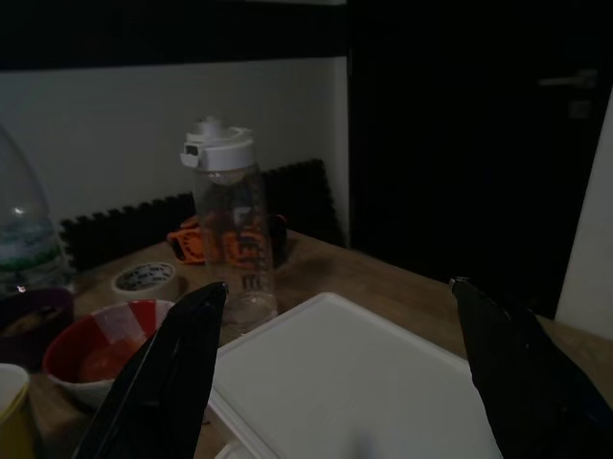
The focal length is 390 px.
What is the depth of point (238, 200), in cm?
40.0
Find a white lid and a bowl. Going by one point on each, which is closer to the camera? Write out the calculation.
White lid: at (217, 148), depth: about 38.1 cm
Bowl: at (137, 319), depth: about 44.4 cm
Compare the depths: 38.1 < 44.4
Closer: white lid
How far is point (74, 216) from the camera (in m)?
0.730
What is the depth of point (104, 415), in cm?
6.3
